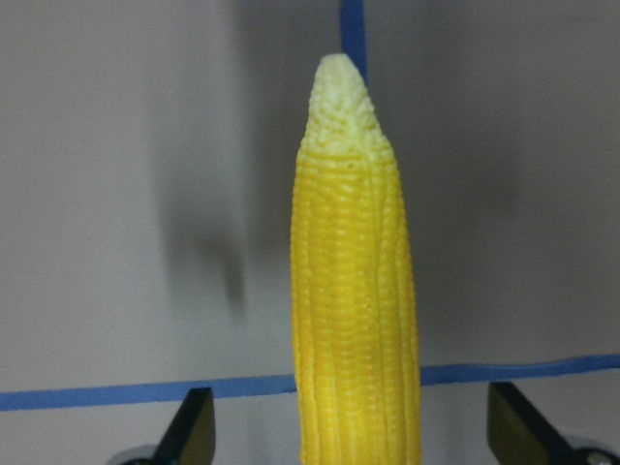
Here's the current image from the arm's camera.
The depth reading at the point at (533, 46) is 18.9 centimetres.
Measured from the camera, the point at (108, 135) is 19.6 centimetres away.
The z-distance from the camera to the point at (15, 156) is 19.8 centimetres.
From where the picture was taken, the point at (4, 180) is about 20.0 centimetres away.
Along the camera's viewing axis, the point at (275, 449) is 22.6 centimetres out.
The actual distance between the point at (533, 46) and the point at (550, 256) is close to 9.3 centimetres.
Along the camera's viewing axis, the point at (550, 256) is 20.7 centimetres out.
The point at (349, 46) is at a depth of 18.9 centimetres.
